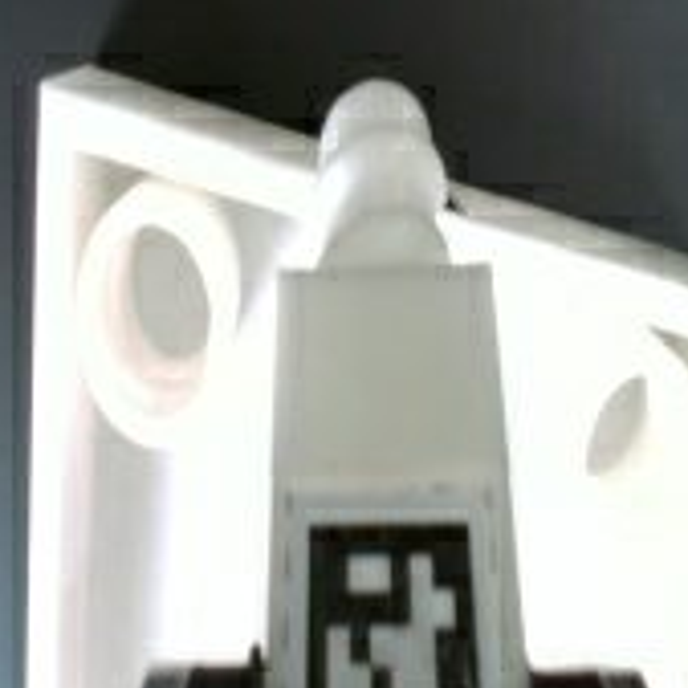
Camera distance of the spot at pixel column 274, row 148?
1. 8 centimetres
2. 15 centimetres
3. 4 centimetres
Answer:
2
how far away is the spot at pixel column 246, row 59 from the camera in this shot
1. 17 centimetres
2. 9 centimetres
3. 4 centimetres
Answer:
1
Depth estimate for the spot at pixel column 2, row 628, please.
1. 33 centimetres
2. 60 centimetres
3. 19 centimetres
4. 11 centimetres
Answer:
3
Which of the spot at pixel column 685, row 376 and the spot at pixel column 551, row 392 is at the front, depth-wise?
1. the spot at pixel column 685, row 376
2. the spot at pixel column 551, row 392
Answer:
1
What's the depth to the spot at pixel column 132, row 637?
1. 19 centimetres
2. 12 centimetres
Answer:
1
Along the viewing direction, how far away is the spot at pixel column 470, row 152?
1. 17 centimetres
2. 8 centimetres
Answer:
1
